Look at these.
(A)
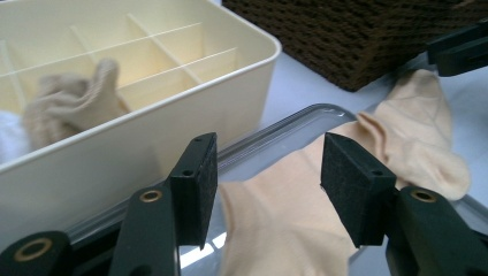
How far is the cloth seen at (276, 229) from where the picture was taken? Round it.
16 centimetres.
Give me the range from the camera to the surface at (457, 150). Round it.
23 centimetres.
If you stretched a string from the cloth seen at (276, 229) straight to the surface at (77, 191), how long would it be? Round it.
12 centimetres.
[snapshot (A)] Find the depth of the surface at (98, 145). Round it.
13 centimetres.
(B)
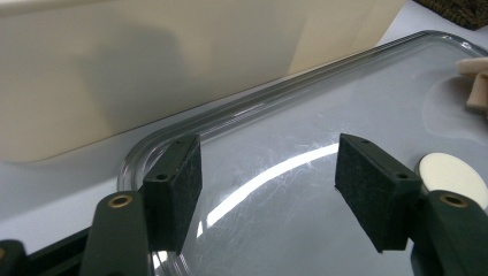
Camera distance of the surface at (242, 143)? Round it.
14 centimetres.
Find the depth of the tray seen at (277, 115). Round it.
16 centimetres.
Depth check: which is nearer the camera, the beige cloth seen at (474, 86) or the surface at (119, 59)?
The surface at (119, 59).
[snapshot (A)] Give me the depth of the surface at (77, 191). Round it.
14 centimetres.
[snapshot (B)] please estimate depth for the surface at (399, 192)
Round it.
6 centimetres.
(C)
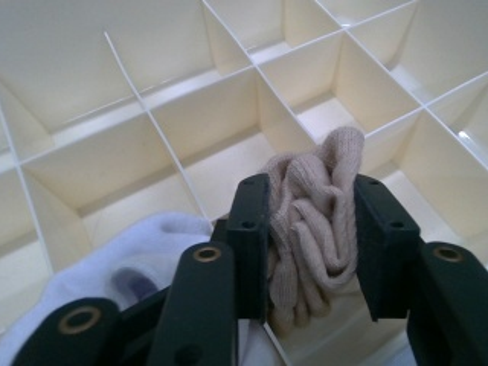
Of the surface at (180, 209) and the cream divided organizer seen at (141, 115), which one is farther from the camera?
The surface at (180, 209).
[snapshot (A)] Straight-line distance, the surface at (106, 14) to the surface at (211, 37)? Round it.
11 centimetres.
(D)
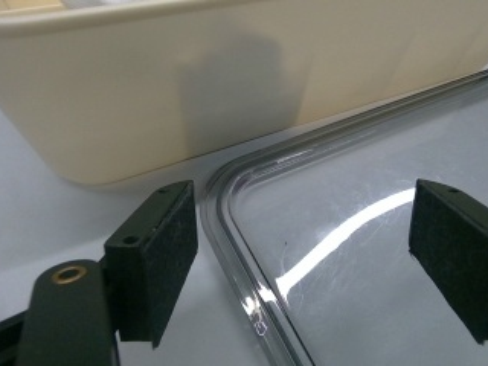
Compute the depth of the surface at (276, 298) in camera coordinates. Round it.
12 centimetres.
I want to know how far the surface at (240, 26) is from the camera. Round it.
11 centimetres.
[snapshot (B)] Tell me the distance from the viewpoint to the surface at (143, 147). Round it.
13 centimetres.
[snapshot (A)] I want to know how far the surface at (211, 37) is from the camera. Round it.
26 centimetres.
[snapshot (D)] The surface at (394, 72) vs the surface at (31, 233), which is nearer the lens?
The surface at (31, 233).
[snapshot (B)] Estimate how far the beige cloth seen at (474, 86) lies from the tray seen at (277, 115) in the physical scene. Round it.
14 centimetres.
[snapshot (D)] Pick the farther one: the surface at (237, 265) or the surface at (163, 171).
The surface at (163, 171).
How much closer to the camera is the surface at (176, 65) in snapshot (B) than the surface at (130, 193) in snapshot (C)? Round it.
7 centimetres.
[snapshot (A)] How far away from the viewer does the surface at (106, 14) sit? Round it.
26 centimetres.
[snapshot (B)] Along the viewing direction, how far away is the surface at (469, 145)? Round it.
16 centimetres.
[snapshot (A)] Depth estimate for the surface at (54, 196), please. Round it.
14 centimetres.
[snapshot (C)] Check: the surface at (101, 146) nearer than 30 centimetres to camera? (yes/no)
Yes.
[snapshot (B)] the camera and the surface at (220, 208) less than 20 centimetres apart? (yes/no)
Yes.
